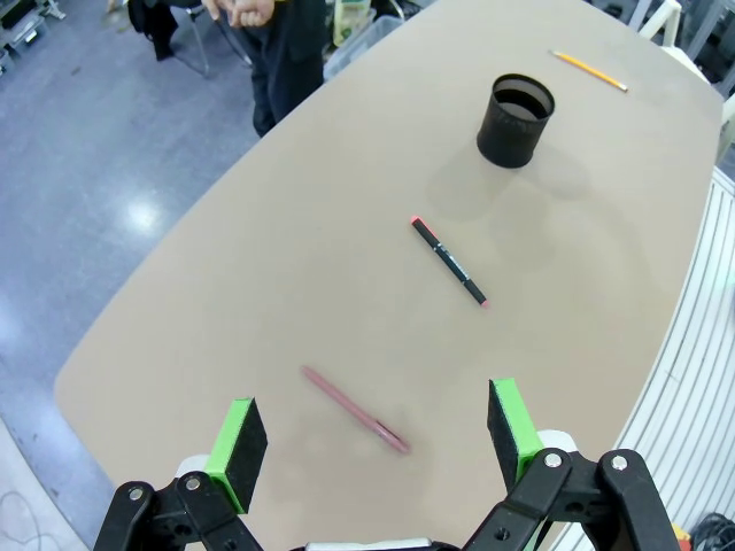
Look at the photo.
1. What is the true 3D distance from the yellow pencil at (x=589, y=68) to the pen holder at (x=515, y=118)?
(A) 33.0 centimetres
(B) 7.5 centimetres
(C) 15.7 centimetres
A
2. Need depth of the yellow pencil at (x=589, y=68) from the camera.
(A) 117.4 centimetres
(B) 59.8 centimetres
B
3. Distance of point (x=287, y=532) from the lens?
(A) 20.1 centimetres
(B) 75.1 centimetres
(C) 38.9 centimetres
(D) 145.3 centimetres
C
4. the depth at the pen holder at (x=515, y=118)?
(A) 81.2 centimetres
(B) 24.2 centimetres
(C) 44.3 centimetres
C
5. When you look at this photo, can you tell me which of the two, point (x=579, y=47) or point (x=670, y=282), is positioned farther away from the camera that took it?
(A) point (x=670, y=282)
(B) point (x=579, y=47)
B
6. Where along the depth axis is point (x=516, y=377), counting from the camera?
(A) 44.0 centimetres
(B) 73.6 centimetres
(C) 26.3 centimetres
A
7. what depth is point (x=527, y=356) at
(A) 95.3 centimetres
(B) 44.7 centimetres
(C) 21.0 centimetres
B
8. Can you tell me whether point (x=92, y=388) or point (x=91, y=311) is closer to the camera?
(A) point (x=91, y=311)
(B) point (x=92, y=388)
B
